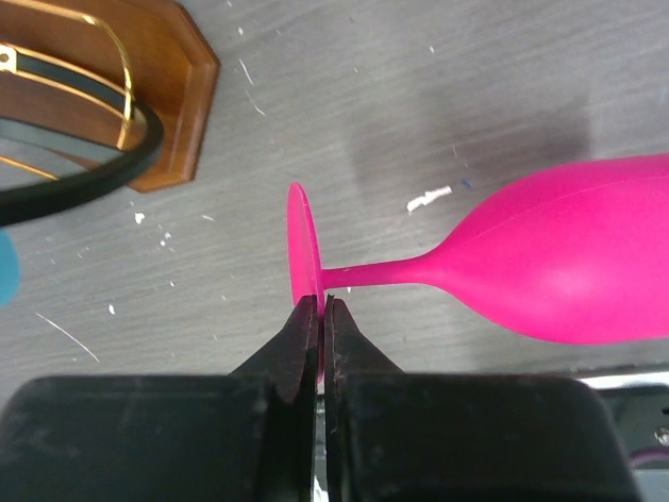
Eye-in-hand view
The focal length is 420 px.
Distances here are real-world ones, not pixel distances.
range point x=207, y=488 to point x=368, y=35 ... 0.275m
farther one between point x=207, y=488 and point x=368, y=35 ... Point x=368, y=35
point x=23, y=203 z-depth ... 0.136m
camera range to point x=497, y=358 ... 0.316m
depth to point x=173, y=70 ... 0.283m
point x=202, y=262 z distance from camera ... 0.347m
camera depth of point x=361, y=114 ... 0.276m
